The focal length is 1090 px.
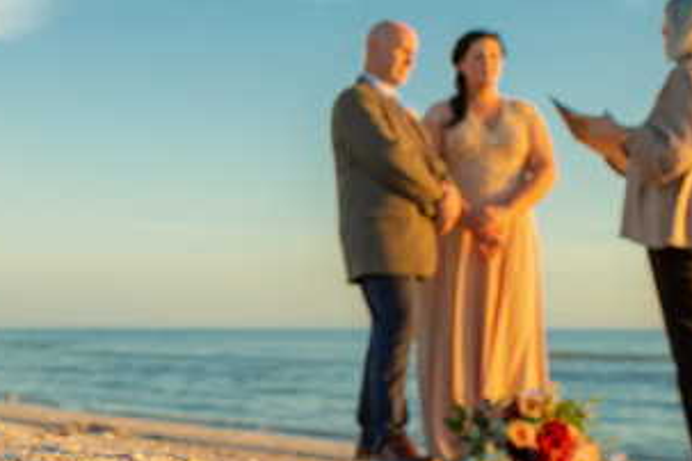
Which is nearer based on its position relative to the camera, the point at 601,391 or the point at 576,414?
the point at 576,414

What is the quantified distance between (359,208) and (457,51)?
3.65 feet

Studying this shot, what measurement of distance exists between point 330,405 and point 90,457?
36.2 ft

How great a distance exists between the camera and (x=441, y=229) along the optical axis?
589 centimetres

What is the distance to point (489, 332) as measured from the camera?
609 cm

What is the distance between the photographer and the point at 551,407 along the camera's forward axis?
19.2 feet

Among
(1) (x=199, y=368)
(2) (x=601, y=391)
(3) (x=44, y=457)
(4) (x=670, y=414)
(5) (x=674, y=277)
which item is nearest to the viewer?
(3) (x=44, y=457)

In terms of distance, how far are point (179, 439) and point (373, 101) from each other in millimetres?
2480

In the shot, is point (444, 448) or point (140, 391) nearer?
point (444, 448)

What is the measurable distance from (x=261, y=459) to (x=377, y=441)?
0.70 metres

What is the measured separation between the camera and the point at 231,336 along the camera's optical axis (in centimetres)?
5705

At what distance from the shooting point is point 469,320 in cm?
616

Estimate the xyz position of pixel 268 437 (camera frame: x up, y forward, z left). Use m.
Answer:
(-1.47, 7.84, 0.55)

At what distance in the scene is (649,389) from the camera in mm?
18877

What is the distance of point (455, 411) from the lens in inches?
237

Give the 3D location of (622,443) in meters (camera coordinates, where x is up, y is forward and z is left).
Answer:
(-2.01, 10.45, -2.61)

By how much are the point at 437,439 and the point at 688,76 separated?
2358 mm

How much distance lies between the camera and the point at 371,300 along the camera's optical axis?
226 inches

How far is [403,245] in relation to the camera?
564cm

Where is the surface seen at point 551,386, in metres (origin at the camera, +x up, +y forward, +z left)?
(-0.84, 5.98, -1.11)

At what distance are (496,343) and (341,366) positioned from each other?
61.9 feet

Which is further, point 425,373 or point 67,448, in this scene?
point 425,373

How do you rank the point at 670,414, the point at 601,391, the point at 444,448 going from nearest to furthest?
the point at 444,448, the point at 670,414, the point at 601,391
